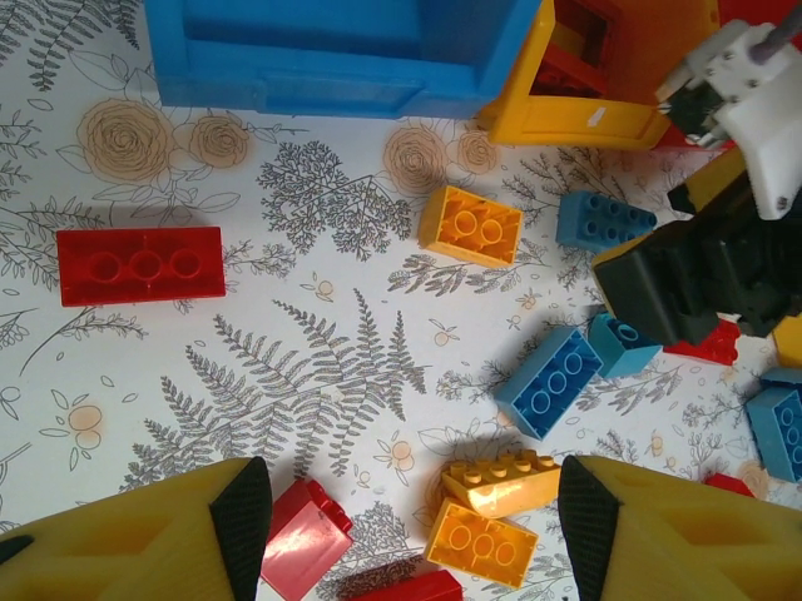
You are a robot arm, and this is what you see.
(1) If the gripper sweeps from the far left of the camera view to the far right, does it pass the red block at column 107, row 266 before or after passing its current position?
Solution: Before.
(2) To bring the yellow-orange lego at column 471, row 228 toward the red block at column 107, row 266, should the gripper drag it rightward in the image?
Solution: No.
